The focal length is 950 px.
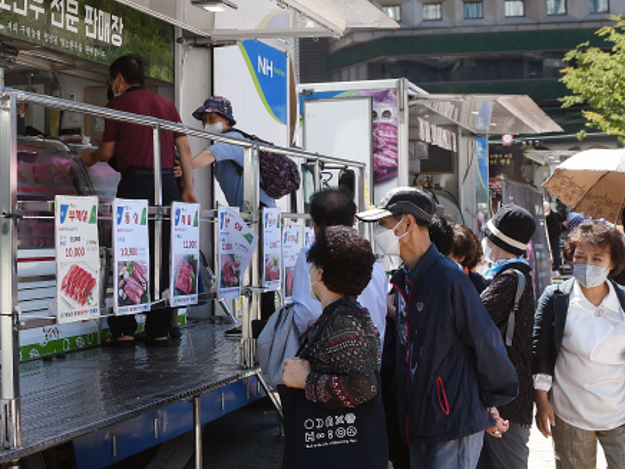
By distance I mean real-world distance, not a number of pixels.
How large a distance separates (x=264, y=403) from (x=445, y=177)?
25.4 ft

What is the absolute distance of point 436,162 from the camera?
1585cm

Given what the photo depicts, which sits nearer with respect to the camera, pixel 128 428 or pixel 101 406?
pixel 101 406

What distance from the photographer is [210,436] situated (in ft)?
27.9

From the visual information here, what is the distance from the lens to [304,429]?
3578 mm

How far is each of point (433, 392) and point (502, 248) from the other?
1.23 metres

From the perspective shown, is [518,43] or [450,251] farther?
[518,43]

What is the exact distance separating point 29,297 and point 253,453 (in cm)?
310

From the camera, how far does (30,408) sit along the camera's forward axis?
4.25 m

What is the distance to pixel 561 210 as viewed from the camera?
25.2 meters

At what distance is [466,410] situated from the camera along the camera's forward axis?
3.72m

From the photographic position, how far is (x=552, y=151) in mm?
26998

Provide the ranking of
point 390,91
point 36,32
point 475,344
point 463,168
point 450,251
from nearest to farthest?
point 475,344 < point 450,251 < point 36,32 < point 390,91 < point 463,168

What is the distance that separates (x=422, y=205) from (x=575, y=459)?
1.49 meters

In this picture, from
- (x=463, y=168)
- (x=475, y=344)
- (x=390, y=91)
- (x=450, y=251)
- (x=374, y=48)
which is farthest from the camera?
(x=374, y=48)

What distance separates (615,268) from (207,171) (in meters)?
5.34

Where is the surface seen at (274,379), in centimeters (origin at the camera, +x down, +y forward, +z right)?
(57, 375, -15)

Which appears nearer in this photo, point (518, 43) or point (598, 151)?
point (598, 151)

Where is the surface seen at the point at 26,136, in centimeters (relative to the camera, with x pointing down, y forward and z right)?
(-65, 635, -192)

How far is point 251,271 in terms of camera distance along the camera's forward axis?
552 centimetres

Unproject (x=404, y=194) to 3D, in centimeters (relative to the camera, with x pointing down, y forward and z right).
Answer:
(-17, 410, 40)

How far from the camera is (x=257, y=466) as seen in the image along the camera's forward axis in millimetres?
7438

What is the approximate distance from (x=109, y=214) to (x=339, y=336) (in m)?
1.46
